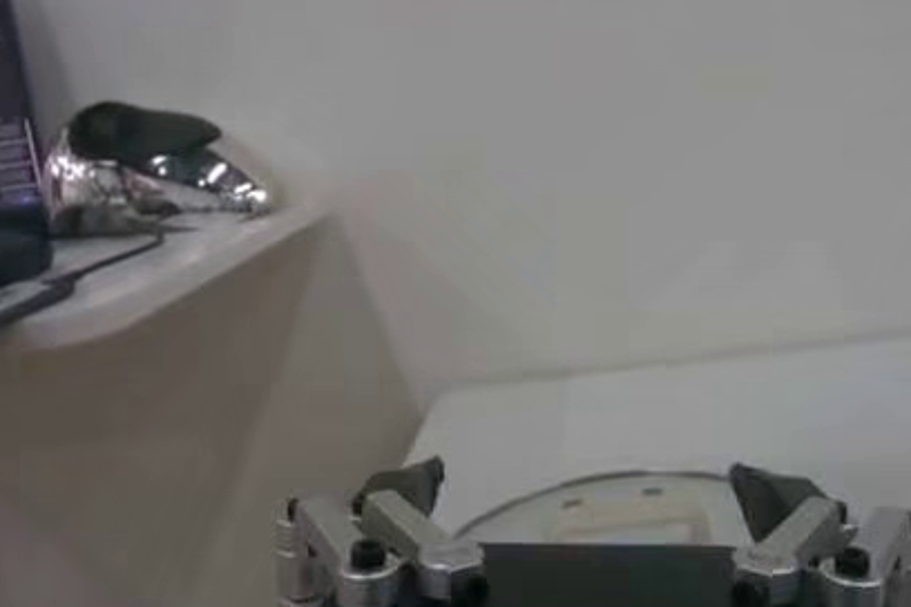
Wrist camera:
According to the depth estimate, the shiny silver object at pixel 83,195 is 62.1 centimeters from the camera.
